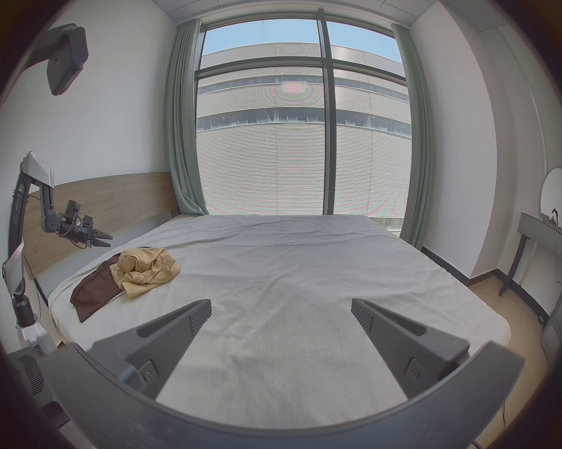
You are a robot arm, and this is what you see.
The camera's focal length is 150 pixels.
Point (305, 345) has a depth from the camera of 29cm.
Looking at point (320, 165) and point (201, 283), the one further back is point (320, 165).
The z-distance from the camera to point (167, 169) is 131cm.
